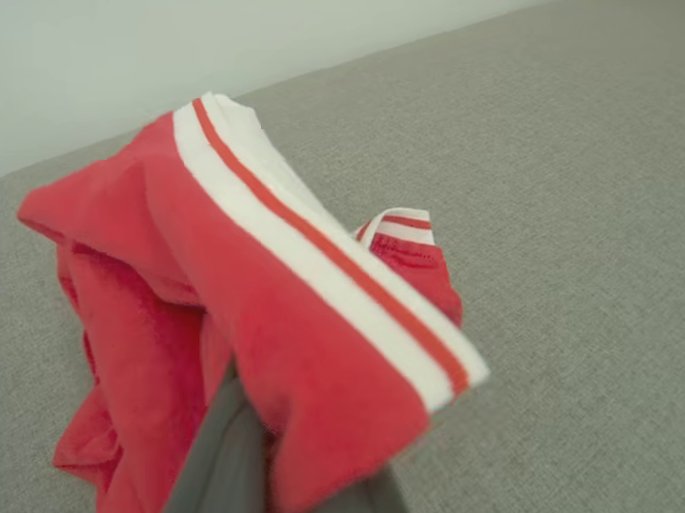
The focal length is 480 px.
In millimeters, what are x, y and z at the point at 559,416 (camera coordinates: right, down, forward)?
(75, 56, 176)

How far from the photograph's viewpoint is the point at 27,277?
0.202m

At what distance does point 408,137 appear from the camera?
0.914 feet

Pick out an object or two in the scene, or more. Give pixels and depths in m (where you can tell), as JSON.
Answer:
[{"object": "grey seat", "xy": [607, 232], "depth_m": 0.238}, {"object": "white-striped red garment", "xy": [261, 263]}]

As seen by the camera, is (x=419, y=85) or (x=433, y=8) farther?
(x=433, y=8)

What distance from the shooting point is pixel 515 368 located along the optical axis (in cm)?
18.7

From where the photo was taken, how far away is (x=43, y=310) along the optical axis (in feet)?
0.625

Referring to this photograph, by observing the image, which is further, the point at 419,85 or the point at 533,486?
the point at 419,85

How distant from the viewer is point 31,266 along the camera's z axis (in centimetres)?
20.7

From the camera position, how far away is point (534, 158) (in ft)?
0.889

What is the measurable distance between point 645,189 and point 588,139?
4.2 cm

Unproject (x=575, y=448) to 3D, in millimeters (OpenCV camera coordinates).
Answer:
(78, 65, 168)

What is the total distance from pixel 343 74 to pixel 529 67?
118 mm

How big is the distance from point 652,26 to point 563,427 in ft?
1.119

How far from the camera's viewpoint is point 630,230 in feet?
0.788

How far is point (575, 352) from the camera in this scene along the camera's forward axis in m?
0.194

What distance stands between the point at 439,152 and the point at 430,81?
0.246 feet
